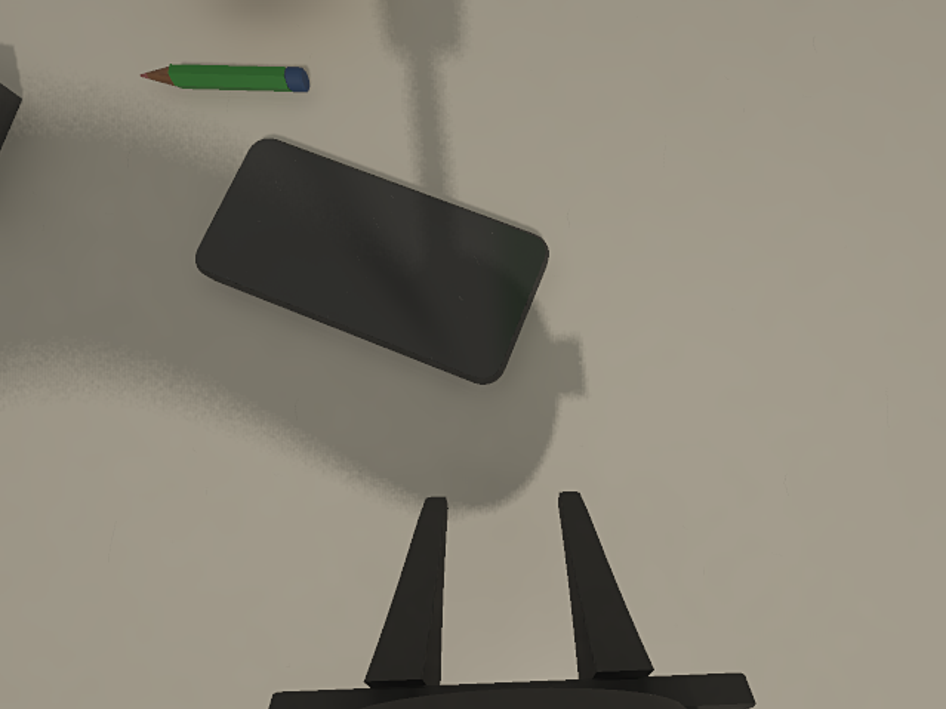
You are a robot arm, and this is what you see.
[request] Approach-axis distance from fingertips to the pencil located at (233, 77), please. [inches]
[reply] 7.6 in or so.
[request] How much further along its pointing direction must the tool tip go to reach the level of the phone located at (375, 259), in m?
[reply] The phone located at (375, 259): 0.114 m.
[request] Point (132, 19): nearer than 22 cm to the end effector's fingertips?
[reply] No.
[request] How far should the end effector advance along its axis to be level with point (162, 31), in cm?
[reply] Close to 22.9 cm.
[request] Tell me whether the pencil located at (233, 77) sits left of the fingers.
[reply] Yes.
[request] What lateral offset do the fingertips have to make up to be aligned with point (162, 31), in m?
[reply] Probably 0.177 m left.
